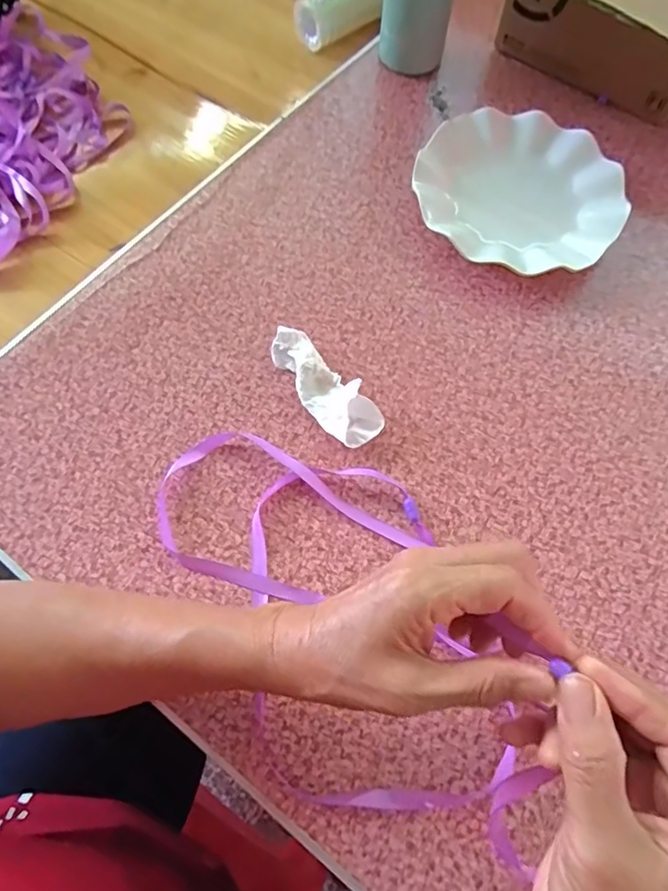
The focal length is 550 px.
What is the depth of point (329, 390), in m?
0.41
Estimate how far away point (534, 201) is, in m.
0.48
